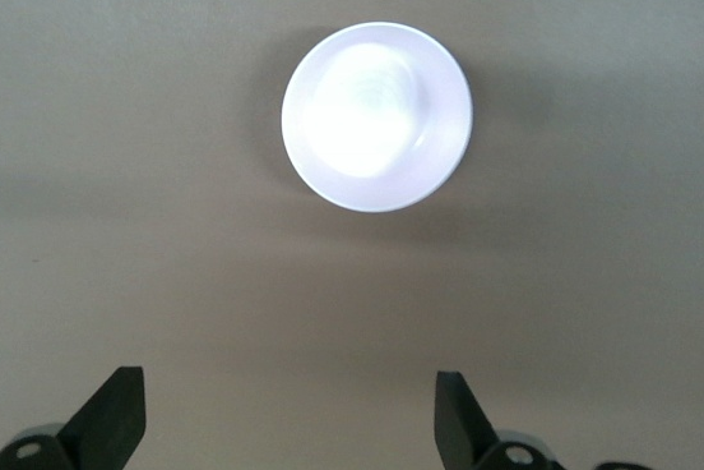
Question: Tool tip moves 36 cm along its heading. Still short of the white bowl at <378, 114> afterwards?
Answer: no

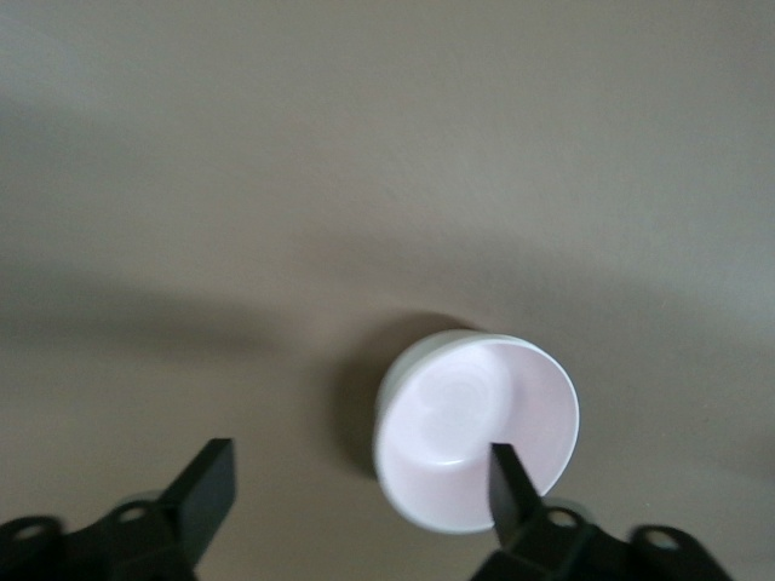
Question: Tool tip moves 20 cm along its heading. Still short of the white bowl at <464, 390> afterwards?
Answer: no

